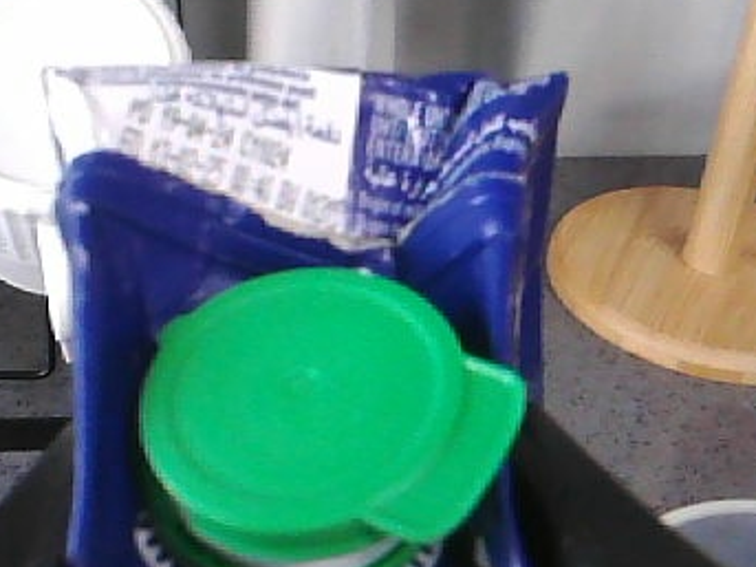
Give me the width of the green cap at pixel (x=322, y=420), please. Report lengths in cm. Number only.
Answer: 3.2
